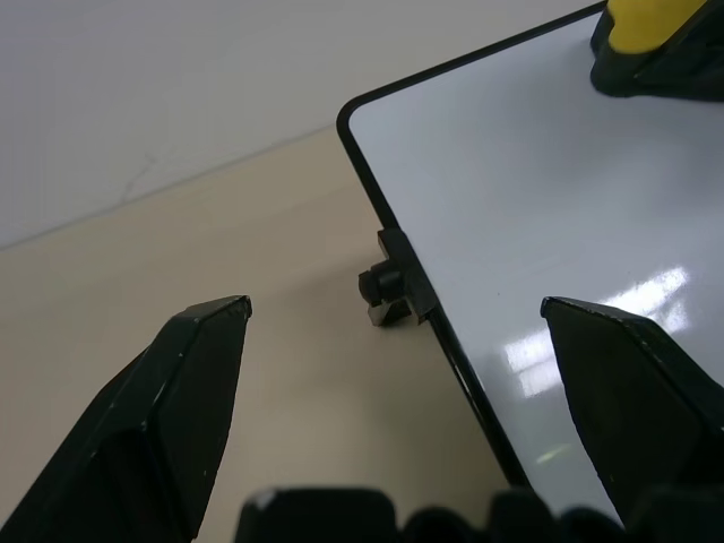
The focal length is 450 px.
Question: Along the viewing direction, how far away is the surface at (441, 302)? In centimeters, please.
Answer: Roughly 14.9 centimeters

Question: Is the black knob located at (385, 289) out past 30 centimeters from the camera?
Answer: No

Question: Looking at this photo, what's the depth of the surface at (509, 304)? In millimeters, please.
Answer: Roughly 146 millimeters

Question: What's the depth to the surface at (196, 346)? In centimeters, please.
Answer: Roughly 7.2 centimeters

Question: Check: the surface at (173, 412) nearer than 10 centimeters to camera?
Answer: Yes

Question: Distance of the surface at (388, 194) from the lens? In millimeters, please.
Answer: Roughly 165 millimeters

